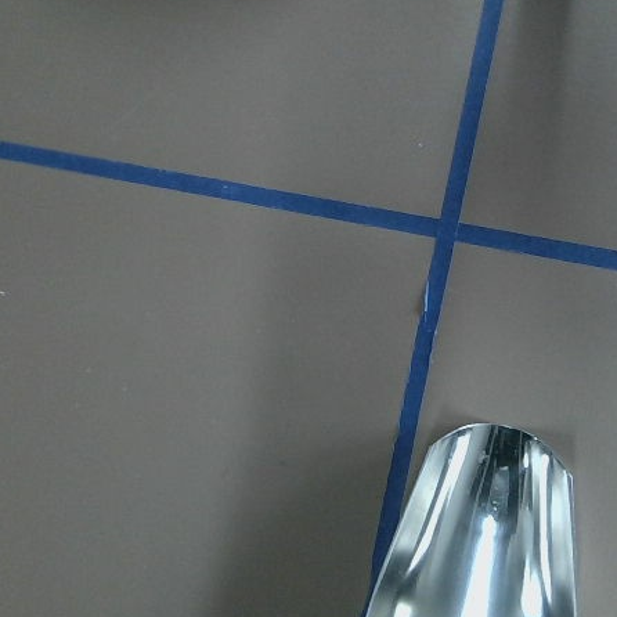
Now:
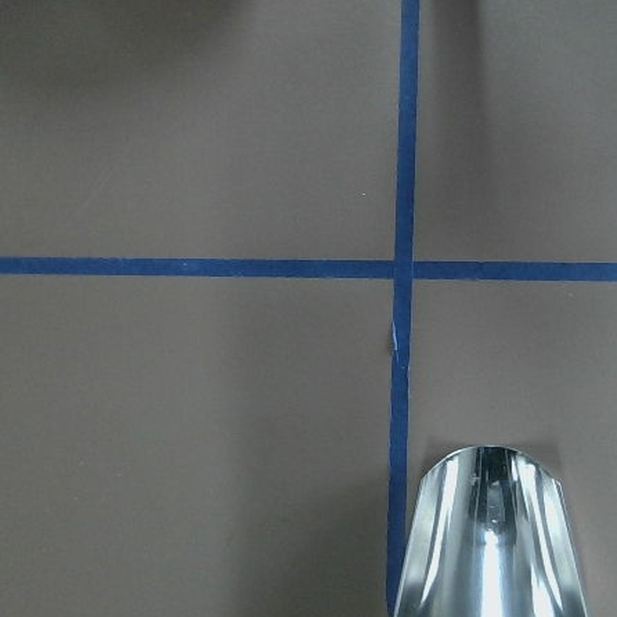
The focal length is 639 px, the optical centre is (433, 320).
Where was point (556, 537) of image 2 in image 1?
[558, 531]
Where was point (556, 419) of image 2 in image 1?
[578, 411]
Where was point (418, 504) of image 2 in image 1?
[421, 471]
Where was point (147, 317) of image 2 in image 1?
[178, 234]
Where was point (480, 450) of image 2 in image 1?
[495, 428]
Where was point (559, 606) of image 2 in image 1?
[548, 601]
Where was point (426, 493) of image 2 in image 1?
[432, 462]
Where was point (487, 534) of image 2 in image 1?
[486, 516]
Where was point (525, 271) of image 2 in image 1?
[573, 253]
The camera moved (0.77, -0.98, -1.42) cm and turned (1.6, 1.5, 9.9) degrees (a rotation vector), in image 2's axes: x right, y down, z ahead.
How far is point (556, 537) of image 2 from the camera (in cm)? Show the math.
In image 1: (558, 531)
Lens distortion: small
Corrected for the turn = (558, 531) rotated by (-1.6, -1.5, -9.9) degrees = (578, 526)
Disparity in x = 578 - 556 = 22 px
Pixels from centre = 578 - 433 = 145 px
Depth = (focal length × move right - pixels from centre × move ahead) / disparity = (639 × 0.77 - 145 × (-1.42)) / 22 = (492.03 - (-205.9)) / 22 = 697.93 / 22 = 31.7 cm
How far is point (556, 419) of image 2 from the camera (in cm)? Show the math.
In image 1: (578, 411)
Lens distortion: small
Corrected for the turn = (578, 411) rotated by (-1.6, -1.5, -9.9) degrees = (576, 404)
Disparity in x = 576 - 556 = 20 px
Pixels from centre = 576 - 433 = 143 px
Depth = (focal length × move right - pixels from centre × move ahead) / disparity = (639 × 0.77 - 143 × (-1.42)) / 20 = (492.03 - (-203.06)) / 20 = 695.09 / 20 = 34.8 cm
